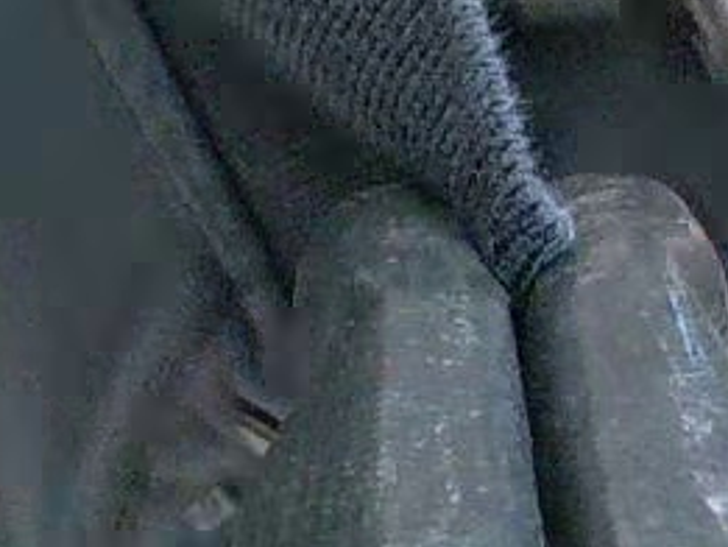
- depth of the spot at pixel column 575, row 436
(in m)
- 0.063 meters
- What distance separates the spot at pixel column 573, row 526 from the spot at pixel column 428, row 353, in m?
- 0.013 meters
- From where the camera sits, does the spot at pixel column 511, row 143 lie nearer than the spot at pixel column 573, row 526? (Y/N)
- N
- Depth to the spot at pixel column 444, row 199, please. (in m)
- 0.083 meters
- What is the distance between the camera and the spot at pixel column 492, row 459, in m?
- 0.061 meters
